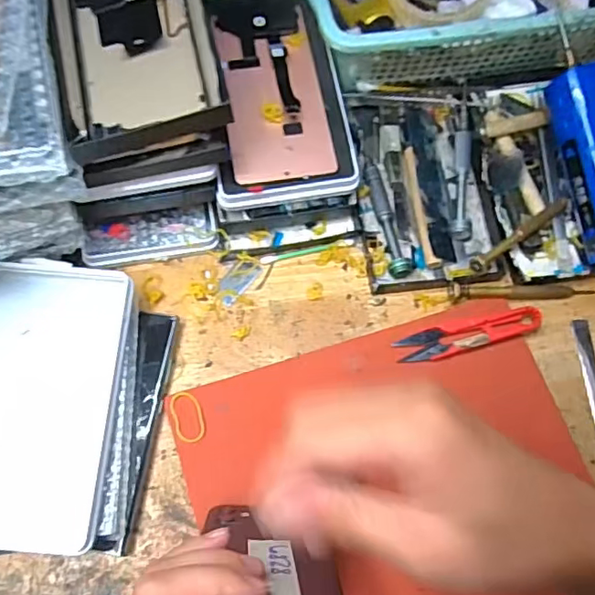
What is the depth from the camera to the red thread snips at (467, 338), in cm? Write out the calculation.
Edges: (399, 357), (542, 316)
Actual size parallel to the image plane ≈ 10.5 cm
Size in pixels = sqrt((542 - 399)^2 + (357 - 316)^2) = 149 px
Focal length ≈ 560 px
Distance from the camera = focal length * actual size / size in pixels = 560 * 10.5 / 149 = 39.5 cm
